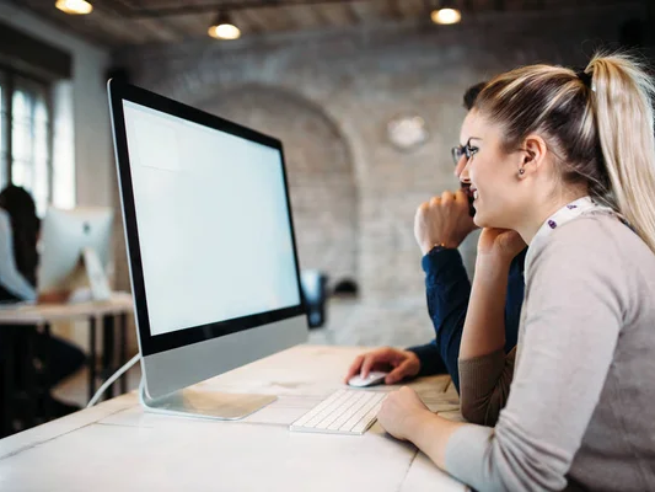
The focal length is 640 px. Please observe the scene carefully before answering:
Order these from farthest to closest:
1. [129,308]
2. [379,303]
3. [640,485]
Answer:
[379,303] > [129,308] > [640,485]

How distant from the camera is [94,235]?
311cm

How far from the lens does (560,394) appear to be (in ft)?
2.23

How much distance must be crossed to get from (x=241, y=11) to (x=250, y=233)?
435cm

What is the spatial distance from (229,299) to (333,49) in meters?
4.80

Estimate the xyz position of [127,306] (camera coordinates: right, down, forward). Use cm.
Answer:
(-100, 30, 322)

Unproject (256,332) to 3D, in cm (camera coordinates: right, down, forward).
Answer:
(-13, 16, 122)

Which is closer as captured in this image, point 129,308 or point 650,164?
point 650,164

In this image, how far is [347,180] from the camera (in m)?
5.81

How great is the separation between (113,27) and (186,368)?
5217mm

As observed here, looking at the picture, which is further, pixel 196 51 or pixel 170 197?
pixel 196 51

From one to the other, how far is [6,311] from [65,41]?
363cm

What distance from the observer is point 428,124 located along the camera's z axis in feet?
17.8

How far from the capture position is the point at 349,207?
5829 mm

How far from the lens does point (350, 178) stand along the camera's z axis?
5.81 metres

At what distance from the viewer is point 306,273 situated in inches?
203

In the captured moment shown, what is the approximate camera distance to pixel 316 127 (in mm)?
5824

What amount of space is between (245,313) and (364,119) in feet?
15.0

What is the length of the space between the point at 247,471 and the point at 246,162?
0.66 metres

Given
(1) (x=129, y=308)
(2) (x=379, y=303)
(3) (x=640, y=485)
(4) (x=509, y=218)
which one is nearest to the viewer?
(3) (x=640, y=485)

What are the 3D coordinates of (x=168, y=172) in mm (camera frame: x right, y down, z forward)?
(-251, -116, 1017)

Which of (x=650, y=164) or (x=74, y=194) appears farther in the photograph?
(x=74, y=194)

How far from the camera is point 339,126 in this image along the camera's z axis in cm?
563
